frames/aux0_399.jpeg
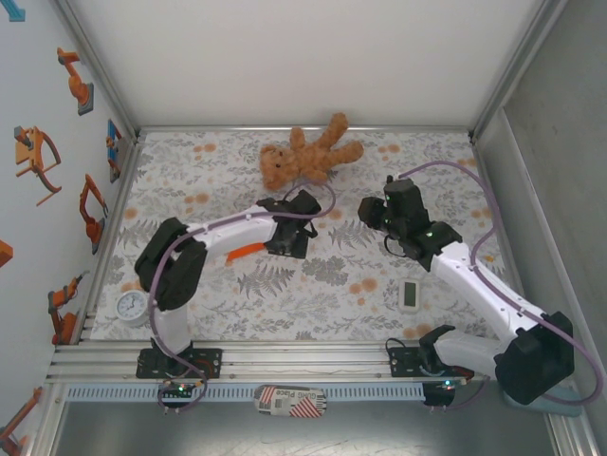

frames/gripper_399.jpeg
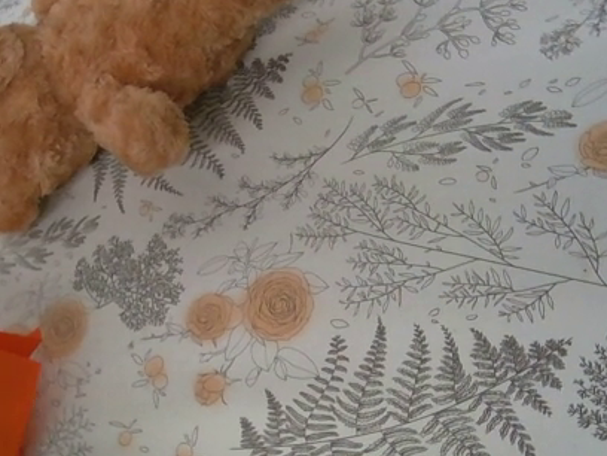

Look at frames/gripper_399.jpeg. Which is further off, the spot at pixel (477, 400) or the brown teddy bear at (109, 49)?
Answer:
The brown teddy bear at (109, 49).
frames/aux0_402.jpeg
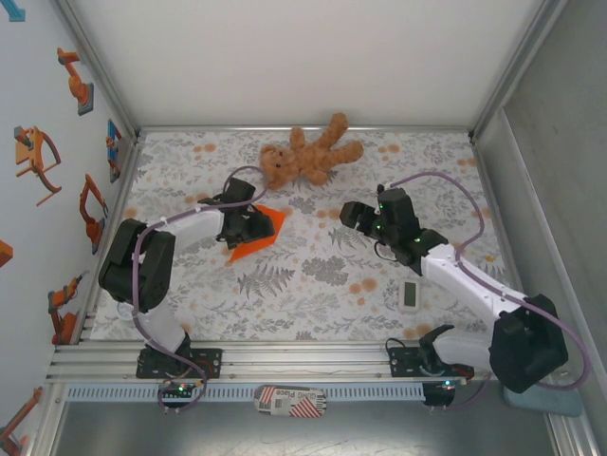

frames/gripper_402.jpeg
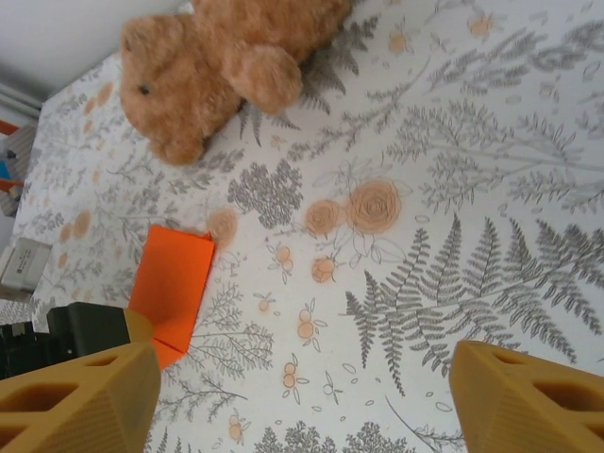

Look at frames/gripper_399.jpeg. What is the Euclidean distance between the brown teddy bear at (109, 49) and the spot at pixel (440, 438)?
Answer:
Just about 265 millimeters.
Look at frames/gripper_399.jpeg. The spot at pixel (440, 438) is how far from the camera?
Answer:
The camera is 258 millimeters from the spot at pixel (440, 438).
